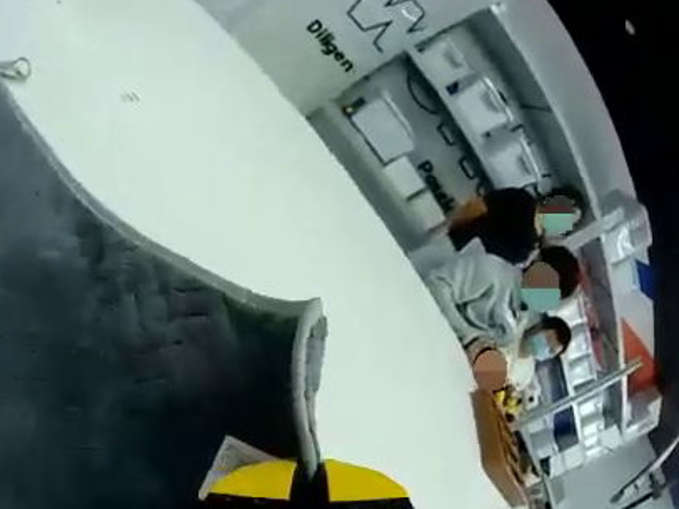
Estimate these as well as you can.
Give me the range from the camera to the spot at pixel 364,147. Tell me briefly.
Depth: 200cm.
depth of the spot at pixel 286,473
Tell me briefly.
8cm or so.
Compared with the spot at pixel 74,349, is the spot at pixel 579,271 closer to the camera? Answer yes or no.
No
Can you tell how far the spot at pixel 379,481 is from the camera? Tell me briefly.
8cm.
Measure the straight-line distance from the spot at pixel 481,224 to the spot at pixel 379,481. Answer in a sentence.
The distance is about 167cm.
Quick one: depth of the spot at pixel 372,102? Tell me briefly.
Maybe 197cm.
